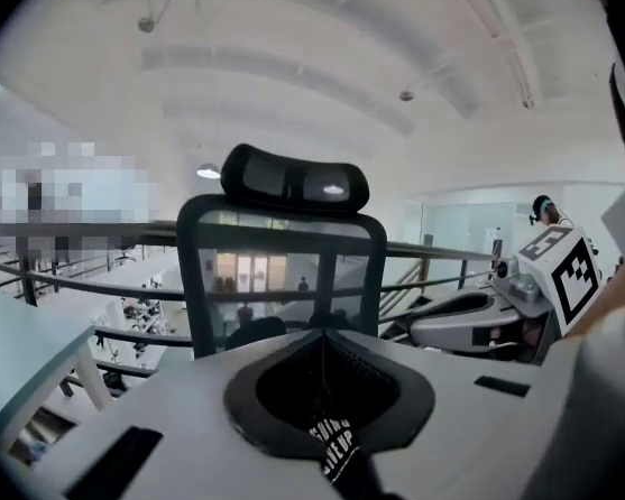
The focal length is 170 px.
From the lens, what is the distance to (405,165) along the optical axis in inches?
141.51

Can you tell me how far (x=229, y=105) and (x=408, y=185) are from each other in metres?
4.444

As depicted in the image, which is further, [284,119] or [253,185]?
[284,119]

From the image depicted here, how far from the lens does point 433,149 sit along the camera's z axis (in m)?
2.862

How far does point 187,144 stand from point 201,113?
128.2 centimetres

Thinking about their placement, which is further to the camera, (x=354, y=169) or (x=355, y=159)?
(x=355, y=159)

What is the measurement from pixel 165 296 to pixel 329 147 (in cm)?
473.2

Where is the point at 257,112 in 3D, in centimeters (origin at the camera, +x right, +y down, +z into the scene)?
(-121.7, -294.5, 294.7)

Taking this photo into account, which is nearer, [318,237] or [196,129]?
[318,237]

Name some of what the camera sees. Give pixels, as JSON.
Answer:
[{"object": "black printed strap", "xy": [338, 452]}]

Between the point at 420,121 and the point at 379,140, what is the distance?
111.9 centimetres

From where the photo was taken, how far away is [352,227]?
0.452 metres

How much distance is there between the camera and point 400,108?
245.6cm

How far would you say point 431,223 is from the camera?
452.6 centimetres

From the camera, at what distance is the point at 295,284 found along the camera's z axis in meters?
0.394

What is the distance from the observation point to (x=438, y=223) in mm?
4319

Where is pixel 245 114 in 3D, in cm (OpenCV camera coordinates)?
(-151.0, -294.7, 297.7)

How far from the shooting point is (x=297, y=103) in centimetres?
272.2
